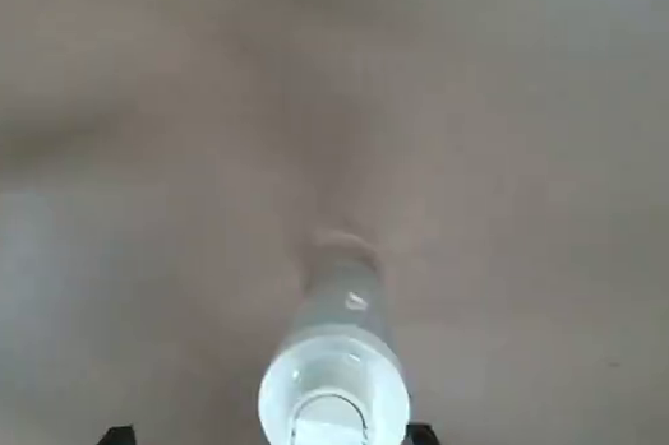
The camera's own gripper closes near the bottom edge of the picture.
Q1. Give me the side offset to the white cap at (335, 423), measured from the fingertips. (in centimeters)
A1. Should be 1.9 cm to the right.

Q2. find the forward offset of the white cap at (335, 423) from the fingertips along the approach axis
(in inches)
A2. 0.3 in along the approach axis.

